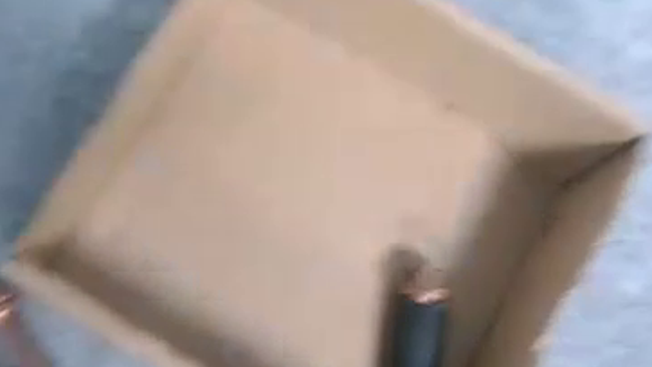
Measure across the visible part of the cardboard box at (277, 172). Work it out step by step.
Physical size: about 15.4 cm
Edge pixels: (125, 81), (544, 331)
Size in the image = sqrt((544 - 125)^2 + (331 - 81)^2) = 488 px
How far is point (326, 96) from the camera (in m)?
0.31
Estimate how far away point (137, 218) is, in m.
0.29
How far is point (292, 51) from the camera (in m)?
0.31
